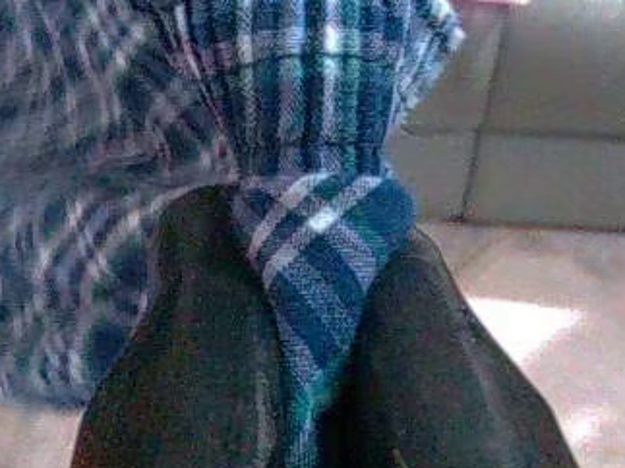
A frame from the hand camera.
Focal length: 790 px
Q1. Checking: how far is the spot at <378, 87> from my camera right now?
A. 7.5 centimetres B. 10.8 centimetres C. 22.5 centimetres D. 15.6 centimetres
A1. A

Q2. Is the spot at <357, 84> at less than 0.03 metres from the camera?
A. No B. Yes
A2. A

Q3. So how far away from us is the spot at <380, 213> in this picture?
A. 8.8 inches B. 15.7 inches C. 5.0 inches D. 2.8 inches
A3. D

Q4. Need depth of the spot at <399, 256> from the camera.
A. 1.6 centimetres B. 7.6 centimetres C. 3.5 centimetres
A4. B

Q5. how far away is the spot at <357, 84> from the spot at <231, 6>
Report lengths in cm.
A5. 1.4 centimetres

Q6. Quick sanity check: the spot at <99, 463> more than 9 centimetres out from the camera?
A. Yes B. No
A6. B

